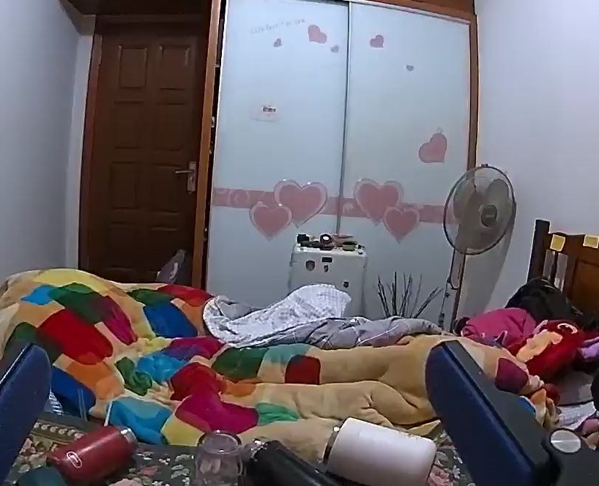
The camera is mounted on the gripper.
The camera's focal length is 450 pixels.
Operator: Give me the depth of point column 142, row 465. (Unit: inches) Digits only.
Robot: 21.3
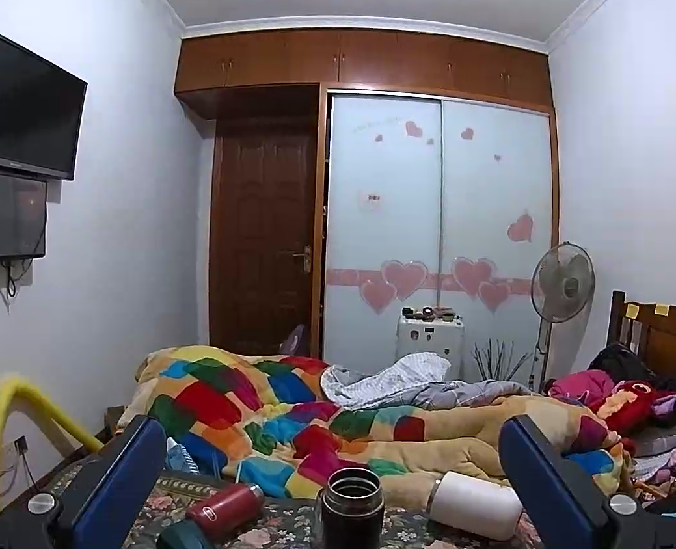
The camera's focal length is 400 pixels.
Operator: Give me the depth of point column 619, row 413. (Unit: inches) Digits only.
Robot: 37.9
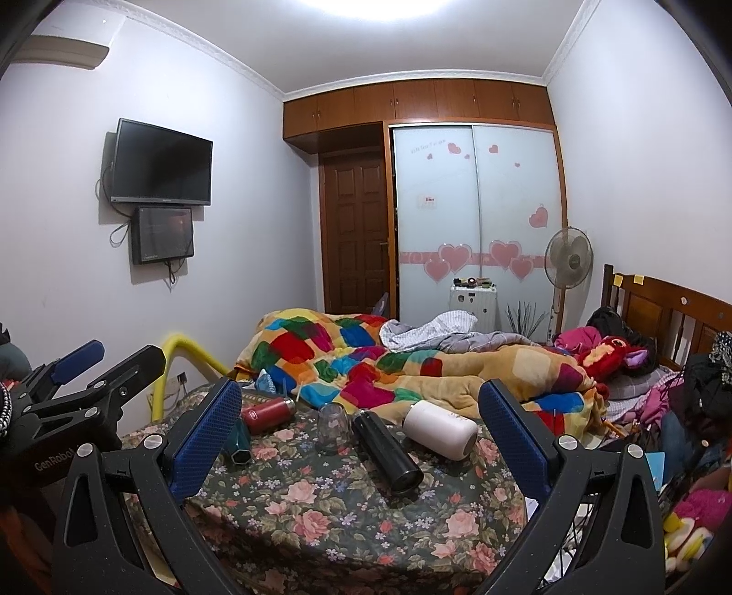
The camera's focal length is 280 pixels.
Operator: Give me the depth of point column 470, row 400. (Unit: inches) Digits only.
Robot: 29.8
